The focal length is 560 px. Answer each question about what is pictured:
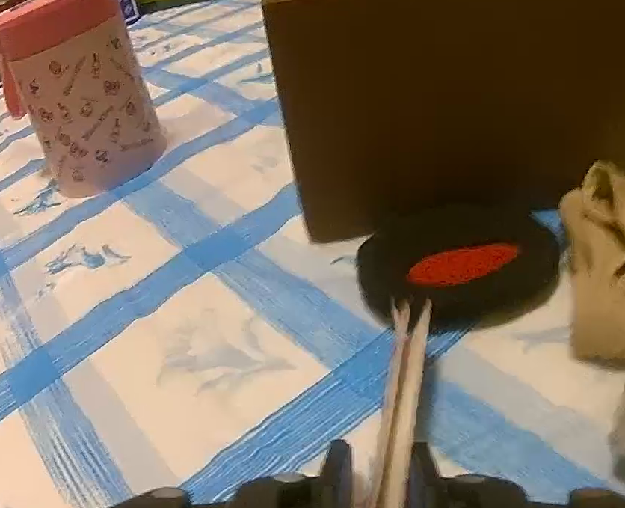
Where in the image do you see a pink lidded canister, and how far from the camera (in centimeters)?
(81, 91), 32.6 centimeters

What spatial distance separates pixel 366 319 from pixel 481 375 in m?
0.054

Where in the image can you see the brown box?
[510, 91]

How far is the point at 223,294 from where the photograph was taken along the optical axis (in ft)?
0.835

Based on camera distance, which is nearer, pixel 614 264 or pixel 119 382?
pixel 614 264

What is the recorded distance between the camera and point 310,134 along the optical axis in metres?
0.235

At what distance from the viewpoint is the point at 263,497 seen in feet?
0.303

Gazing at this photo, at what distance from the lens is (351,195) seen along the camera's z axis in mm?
255

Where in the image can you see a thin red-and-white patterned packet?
(404, 398)

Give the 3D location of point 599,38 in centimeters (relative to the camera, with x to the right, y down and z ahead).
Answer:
(11.7, -9.5, 20.2)

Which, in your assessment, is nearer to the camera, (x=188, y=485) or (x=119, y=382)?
(x=188, y=485)

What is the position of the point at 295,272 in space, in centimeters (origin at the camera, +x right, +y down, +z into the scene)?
(-0.8, 0.8, 25.8)

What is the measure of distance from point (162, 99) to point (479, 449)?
41.5 cm

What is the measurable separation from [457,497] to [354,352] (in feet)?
0.390

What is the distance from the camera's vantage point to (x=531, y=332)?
20.6 centimetres

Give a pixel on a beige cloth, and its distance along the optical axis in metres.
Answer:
(623, 263), 0.189 metres

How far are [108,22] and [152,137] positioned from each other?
9.0 centimetres

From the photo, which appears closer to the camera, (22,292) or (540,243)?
(540,243)

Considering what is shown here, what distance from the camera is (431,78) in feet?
0.714

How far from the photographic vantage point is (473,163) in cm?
24.4

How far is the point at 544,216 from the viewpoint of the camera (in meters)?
0.259
